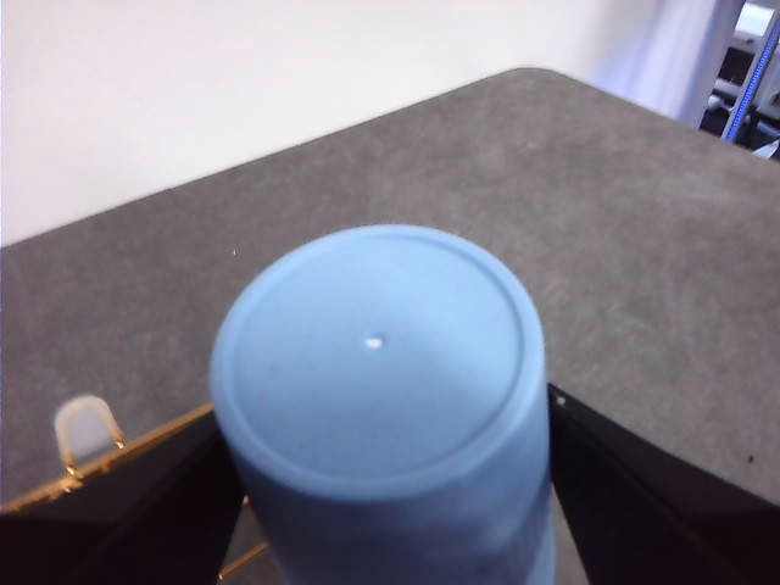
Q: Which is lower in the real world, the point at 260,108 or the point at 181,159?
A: The one that's lower is the point at 181,159.
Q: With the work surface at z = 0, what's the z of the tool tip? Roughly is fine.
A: To bring its tips level with the work surface, the hand must descend 21cm.
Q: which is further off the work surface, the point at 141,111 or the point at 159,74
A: Of the point at 141,111 and the point at 159,74, the point at 159,74 is higher.
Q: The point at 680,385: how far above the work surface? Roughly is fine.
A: The point at 680,385 is 0cm above the work surface.
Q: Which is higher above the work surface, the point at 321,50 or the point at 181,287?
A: The one that's higher is the point at 321,50.
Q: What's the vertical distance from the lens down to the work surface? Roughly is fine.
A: The lens's height over the work surface is 33cm.
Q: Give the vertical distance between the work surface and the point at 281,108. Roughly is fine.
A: Measured up from the work surface, the point at 281,108 is at 5cm.
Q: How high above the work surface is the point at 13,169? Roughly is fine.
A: The point at 13,169 is 7cm above the work surface.
